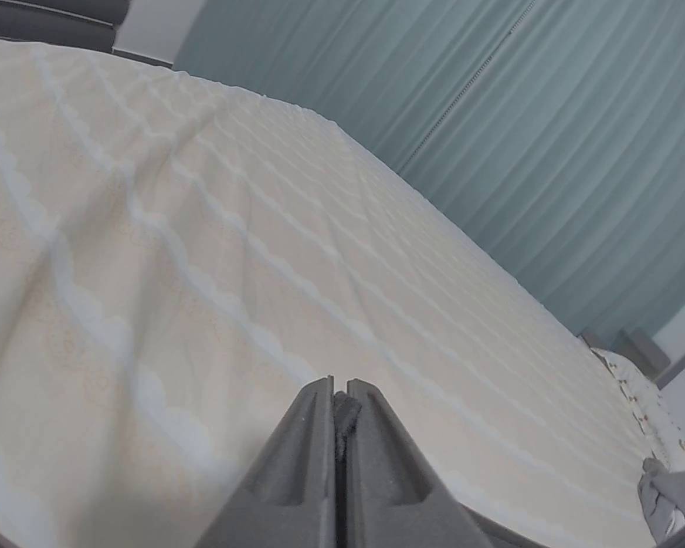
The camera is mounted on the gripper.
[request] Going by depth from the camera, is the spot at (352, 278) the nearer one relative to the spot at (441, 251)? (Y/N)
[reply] Y
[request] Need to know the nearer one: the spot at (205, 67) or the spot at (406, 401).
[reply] The spot at (406, 401)
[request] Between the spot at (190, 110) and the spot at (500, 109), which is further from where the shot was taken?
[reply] The spot at (500, 109)
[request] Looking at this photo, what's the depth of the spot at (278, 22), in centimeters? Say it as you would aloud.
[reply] One hundred thirty centimetres
